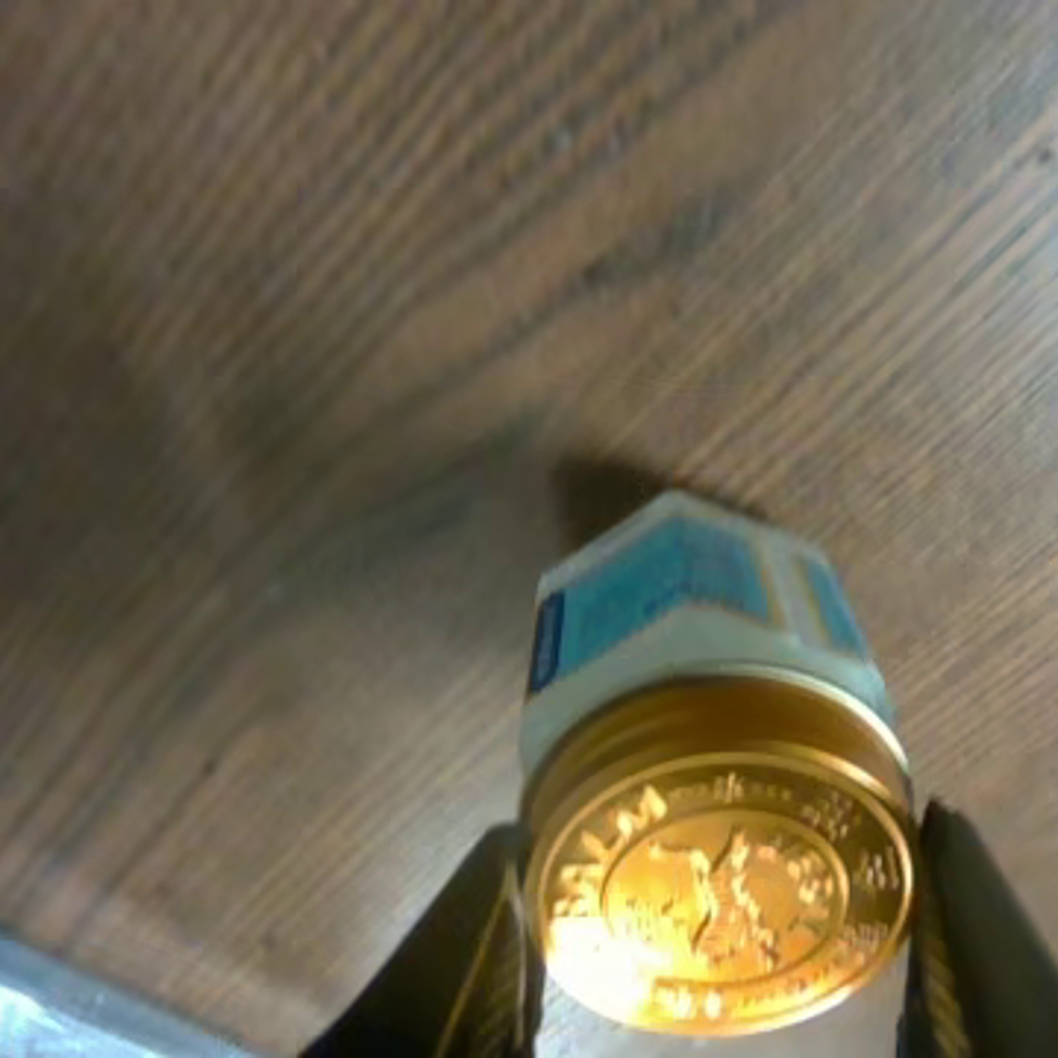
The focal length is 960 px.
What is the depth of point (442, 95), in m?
0.11
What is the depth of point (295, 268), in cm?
11.7
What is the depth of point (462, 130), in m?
0.11
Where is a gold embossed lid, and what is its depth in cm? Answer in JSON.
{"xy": [715, 803], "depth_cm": 8.1}
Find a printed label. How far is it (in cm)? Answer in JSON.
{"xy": [689, 562], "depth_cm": 10.8}
